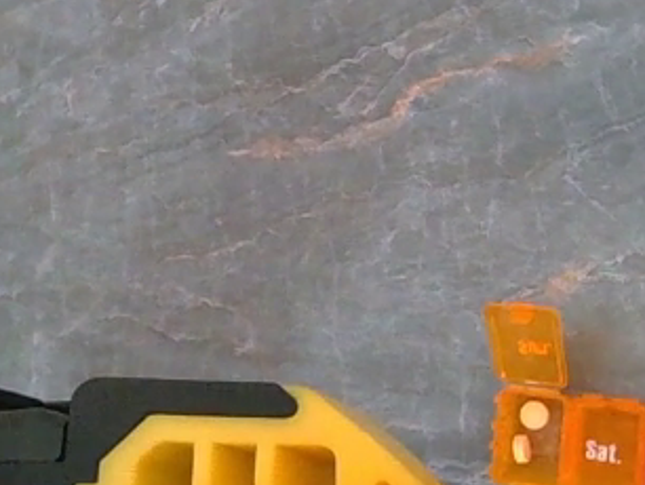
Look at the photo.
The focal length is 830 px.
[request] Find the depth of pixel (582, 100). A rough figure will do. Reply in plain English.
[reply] Close to 351 mm.
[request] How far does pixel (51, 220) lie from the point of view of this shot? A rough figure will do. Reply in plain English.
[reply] 496 mm, roughly.
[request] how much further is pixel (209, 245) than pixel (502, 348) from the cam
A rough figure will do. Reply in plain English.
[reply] Pixel (209, 245) is 122 mm farther back.
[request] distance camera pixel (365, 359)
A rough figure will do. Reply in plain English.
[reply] Looks like 380 mm.
